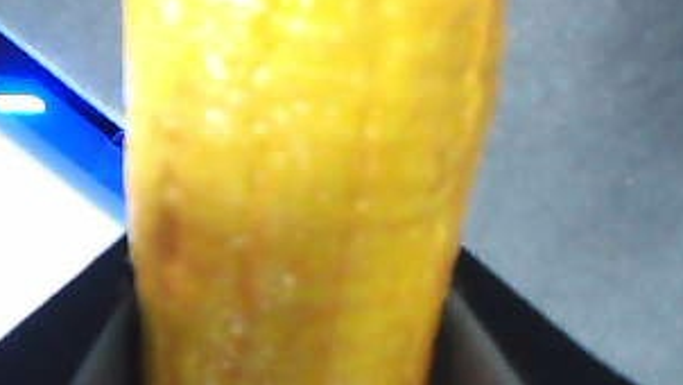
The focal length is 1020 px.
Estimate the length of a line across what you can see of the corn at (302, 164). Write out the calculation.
Real span ≈ 3.6 cm
Edges: (127, 162), (475, 166)
Apparent span = √((475 - 127)² + (166 - 162)²) = 348 px
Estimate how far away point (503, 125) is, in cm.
32.6
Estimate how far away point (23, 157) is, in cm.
34.5
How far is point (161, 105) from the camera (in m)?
0.099
